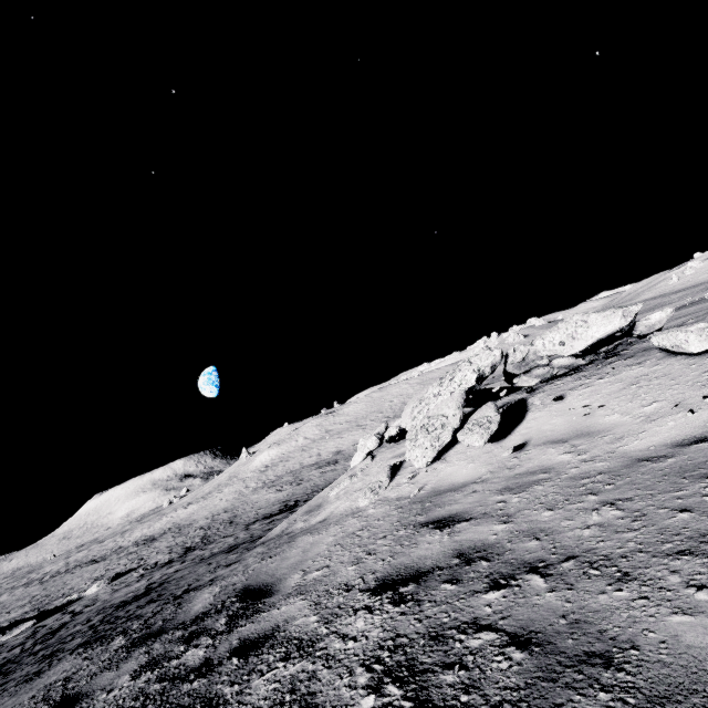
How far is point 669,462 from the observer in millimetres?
2811

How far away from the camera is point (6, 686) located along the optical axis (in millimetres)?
6000

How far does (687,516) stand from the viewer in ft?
6.72

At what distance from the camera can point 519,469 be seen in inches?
166

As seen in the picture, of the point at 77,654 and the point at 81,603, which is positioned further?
the point at 81,603

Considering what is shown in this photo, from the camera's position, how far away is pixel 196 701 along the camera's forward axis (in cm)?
244

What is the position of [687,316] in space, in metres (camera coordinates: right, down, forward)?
(38.60, -4.29, 40.97)

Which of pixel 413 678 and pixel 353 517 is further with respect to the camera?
pixel 353 517

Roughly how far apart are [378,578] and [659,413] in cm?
336

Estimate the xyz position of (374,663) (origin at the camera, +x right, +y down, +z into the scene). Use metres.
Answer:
(0.11, 1.68, 1.92)

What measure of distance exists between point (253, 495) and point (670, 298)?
88856mm

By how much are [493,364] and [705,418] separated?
381cm

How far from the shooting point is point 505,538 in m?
2.70

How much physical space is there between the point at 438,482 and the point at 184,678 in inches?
139

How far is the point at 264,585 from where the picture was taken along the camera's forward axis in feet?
14.1

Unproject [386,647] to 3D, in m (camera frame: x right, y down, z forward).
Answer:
(0.18, 1.66, 2.00)

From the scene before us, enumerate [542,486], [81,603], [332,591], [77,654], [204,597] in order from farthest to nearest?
[81,603]
[77,654]
[204,597]
[542,486]
[332,591]

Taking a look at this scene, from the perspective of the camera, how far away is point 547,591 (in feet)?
6.25

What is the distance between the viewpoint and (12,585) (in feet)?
249

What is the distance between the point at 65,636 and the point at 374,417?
189 ft

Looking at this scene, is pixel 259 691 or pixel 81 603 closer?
pixel 259 691

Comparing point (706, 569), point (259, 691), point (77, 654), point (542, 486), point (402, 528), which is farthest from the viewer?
point (77, 654)

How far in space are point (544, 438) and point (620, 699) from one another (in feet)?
12.5
